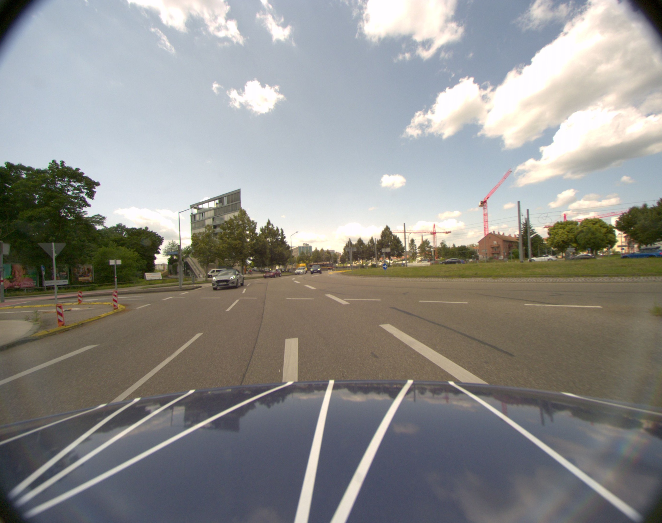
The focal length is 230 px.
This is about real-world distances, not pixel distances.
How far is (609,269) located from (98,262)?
5907cm

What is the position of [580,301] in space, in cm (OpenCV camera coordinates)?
(773, 116, 723)

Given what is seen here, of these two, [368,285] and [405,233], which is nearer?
[368,285]

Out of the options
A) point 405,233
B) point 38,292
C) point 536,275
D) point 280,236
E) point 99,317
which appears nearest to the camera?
point 99,317

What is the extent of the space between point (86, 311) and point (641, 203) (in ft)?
305

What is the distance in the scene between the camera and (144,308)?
37.1 feet

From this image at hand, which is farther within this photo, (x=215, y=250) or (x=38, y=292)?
(x=215, y=250)

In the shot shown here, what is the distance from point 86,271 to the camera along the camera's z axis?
111 ft

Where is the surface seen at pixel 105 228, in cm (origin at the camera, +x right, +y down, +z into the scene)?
(-5027, -781, 5156)

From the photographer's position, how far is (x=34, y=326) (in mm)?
8356

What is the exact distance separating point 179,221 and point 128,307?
73.7 ft

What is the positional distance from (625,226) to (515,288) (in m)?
74.0

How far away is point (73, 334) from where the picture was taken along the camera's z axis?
7011mm

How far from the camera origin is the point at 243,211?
149ft

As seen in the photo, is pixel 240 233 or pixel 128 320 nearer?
pixel 128 320

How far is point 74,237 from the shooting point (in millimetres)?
26080

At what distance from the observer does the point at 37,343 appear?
6.21m

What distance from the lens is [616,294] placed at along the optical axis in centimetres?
803

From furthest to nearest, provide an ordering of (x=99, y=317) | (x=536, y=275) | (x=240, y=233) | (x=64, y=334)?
(x=240, y=233)
(x=536, y=275)
(x=99, y=317)
(x=64, y=334)

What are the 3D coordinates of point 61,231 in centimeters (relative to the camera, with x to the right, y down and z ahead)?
(-3267, -394, 2807)

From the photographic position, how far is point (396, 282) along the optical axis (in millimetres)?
15860

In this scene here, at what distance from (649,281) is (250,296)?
1857cm

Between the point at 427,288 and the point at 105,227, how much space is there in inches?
2715
